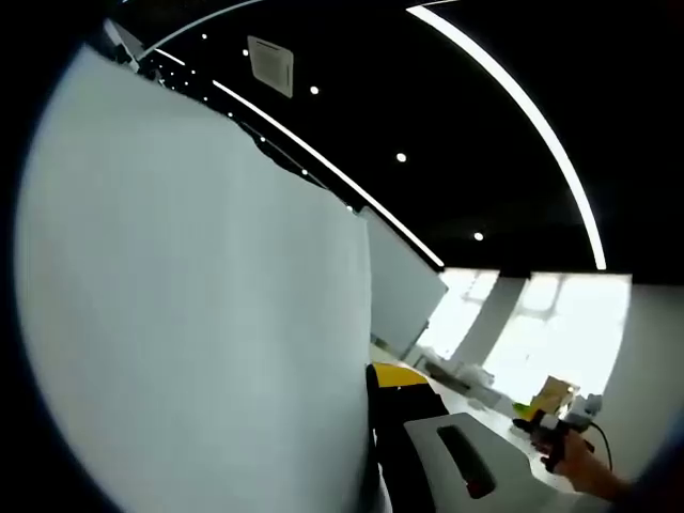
What depth would a depth sensor at the camera report for the spot at pixel [382, 274]?
1) 0.65 metres 2) 6.62 metres 3) 3.05 metres 4) 1.41 metres

4)

How much distance lies between the spot at pixel [296, 133] and the spot at pixel [399, 325], point to point?
1) 4.04 metres 2) 2.60 metres 3) 1.07 metres 4) 1.67 metres

1)

Please tell me the depth of the spot at pixel [296, 133] as seen from the camera.
1) 7.54 metres 2) 3.84 metres 3) 5.38 metres 4) 10.56 metres

2)

Farther one, the spot at pixel [438, 296] or the spot at pixel [471, 274]?
1) the spot at pixel [438, 296] 2) the spot at pixel [471, 274]

2)

How far is it from the spot at pixel [438, 296] over to the spot at pixel [453, 281]?
1) 3.02 metres 2) 1.79 metres 3) 5.11 metres

1)

